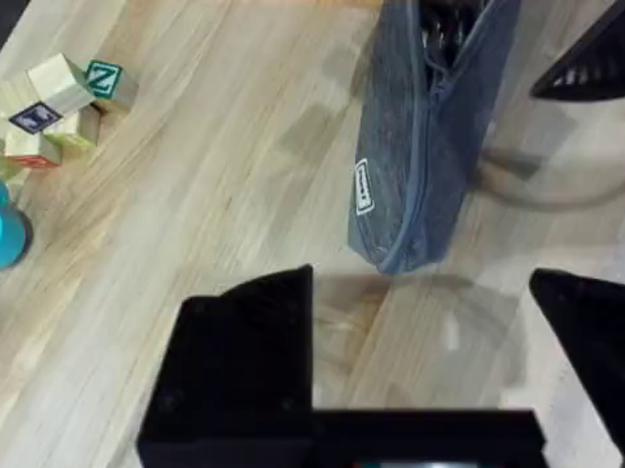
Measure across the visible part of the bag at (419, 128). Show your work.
True size ~ 9.3 cm
Endpoints: (361, 114), (480, 144)
Apparent size = sqrt((480 - 361)**2 + (144 - 114)**2) = 123 px
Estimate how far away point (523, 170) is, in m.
0.375
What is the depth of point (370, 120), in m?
0.335
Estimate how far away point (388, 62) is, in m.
0.319
